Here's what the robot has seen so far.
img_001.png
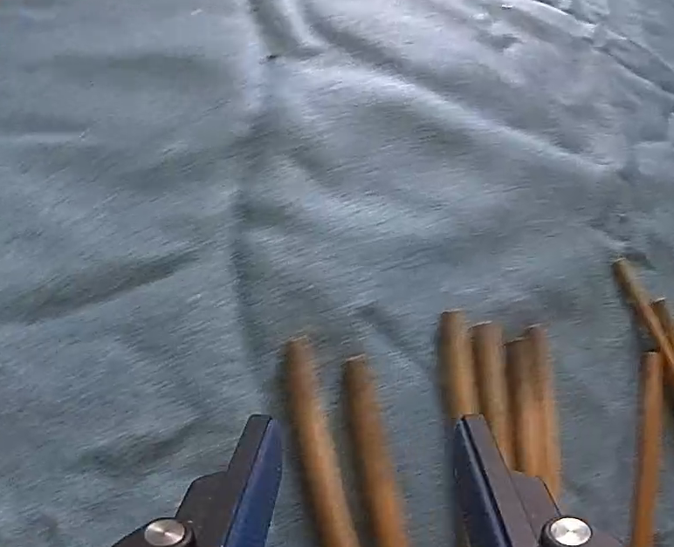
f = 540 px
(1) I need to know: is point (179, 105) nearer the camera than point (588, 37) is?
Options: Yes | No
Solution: Yes
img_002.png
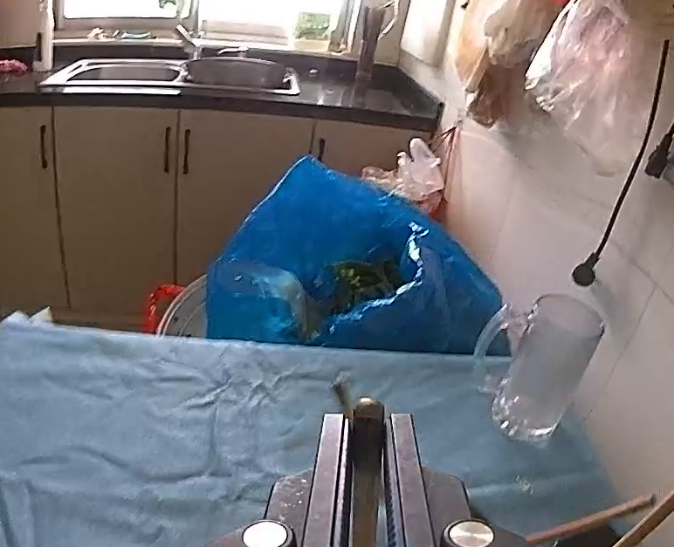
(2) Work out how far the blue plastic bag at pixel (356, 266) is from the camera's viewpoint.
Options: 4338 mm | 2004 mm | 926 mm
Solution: 926 mm
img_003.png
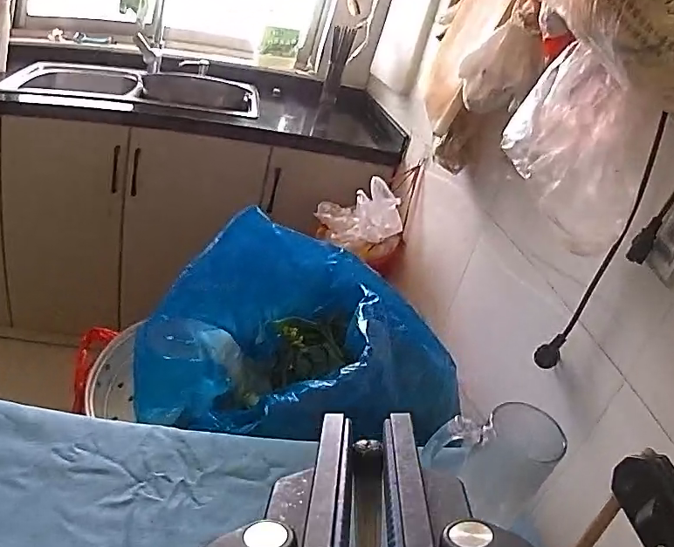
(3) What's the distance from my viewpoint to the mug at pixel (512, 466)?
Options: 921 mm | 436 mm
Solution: 436 mm
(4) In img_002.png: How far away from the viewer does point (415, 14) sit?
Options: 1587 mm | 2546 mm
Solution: 1587 mm
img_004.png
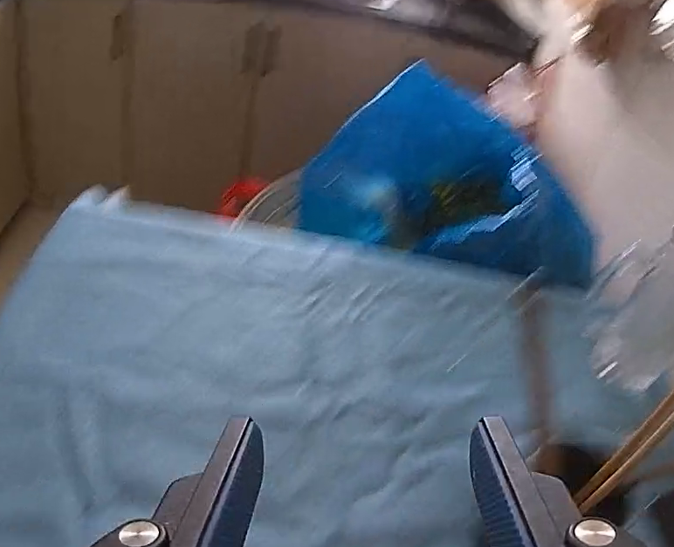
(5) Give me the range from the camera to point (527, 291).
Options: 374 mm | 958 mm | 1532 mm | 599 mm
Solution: 599 mm
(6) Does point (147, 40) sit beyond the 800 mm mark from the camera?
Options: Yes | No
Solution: Yes
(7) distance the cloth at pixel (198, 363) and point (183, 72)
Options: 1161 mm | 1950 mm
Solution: 1161 mm
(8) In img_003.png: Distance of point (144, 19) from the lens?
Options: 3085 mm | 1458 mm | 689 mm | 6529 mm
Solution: 1458 mm
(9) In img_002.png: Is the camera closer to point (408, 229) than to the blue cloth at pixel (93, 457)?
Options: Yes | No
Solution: No
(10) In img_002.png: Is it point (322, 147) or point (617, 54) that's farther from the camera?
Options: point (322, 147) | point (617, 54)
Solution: point (322, 147)
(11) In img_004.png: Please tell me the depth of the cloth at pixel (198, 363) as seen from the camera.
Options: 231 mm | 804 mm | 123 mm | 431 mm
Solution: 431 mm
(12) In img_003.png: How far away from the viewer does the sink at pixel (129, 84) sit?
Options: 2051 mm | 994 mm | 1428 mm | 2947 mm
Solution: 1428 mm
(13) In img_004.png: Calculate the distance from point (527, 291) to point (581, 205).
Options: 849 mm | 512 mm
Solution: 512 mm
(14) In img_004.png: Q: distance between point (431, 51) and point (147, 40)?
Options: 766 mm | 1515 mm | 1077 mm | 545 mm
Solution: 766 mm
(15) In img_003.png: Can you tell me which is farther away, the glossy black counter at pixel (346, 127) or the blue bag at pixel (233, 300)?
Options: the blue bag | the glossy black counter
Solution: the glossy black counter
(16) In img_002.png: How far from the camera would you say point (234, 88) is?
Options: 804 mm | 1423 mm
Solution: 1423 mm
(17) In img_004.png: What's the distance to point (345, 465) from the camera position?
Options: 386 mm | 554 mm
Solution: 386 mm
